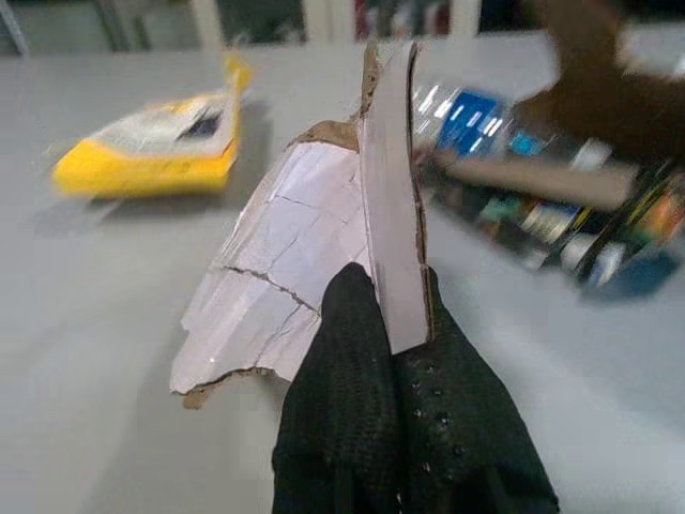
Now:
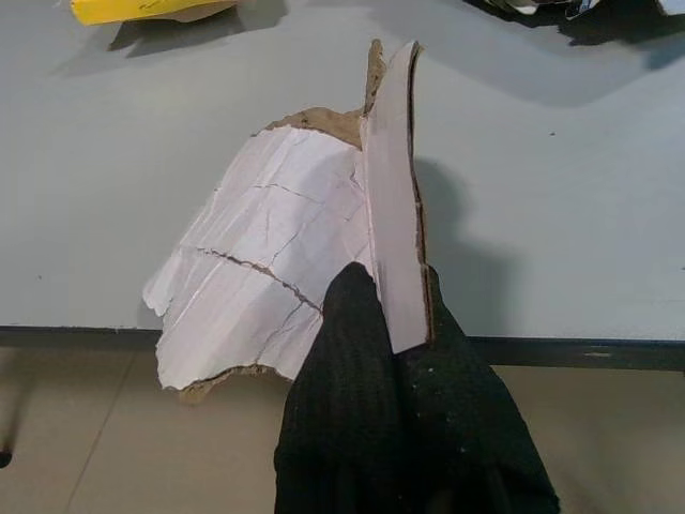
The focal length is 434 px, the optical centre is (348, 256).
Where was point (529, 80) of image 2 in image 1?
[474, 345]
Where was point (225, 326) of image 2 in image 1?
moved
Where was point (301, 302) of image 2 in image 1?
moved
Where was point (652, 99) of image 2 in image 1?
[592, 393]
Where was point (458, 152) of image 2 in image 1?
hidden
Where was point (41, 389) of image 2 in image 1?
out of view
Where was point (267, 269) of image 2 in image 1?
moved
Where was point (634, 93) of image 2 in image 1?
[575, 382]
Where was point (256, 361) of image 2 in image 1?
moved
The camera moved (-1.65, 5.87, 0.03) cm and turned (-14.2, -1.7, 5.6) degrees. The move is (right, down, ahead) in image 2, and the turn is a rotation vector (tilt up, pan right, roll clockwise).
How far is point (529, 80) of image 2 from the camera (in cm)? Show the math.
Match in image 1: (474, 345)
Lens distortion: small
Without the rotation = (474, 345) rotated by (14.2, 1.7, -5.6) degrees = (489, 223)
Disparity in y = 223 - 80 = 143 px
Pixels from centre = 223 - 256 = -33 px
Depth = (focal length * move down - pixels from centre * move ahead) / disparity = (434 * 5.87 - (-33) * 0.03) / 143 = (2547.58 - (-0.99)) / 143 = 2548.57 / 143 = 17.8 cm
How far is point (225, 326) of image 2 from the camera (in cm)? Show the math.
Match in image 1: it moved, so can't triangulate
Depth: about 11.3 cm
